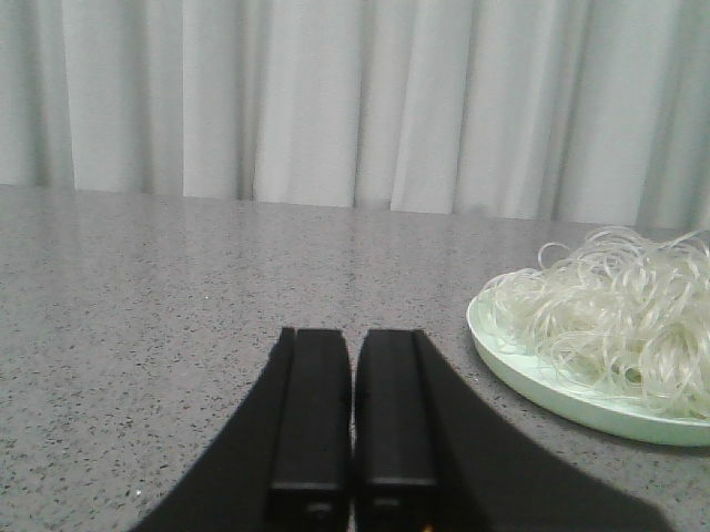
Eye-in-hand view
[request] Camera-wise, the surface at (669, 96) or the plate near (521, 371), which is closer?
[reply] the plate near (521, 371)
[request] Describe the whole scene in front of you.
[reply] My two dark gripper fingers reach forward over a speckled grey-brown tabletop that is mostly empty. On the right, partly cut off by the edge of the view, is a light green plate piled with thin, translucent white strands. Pleated white curtains hang across the background.
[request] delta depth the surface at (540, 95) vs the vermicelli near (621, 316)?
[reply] 36 cm
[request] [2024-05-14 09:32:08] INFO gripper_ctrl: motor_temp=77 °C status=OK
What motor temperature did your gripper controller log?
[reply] The logged motor temperature was 77 °C.
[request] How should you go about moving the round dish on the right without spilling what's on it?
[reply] Grip it firmly by the rim, keep it level and move it slowly so the loose strands don't slide off.
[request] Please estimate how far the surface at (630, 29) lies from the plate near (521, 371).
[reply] 54 cm
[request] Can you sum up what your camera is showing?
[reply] A pale green plate heaped with thin, whitish, noodle-like strands sits on a speckled grey surface, with dark gripper fingers in the foreground and a white curtain behind.
